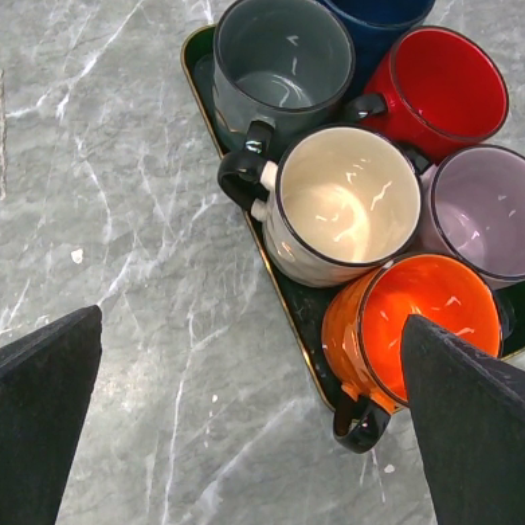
Looking down the gripper's axis, the fingertips are behind the black tray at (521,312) by 142 millimeters.
To grasp the black tray, the jaws have to slide right.
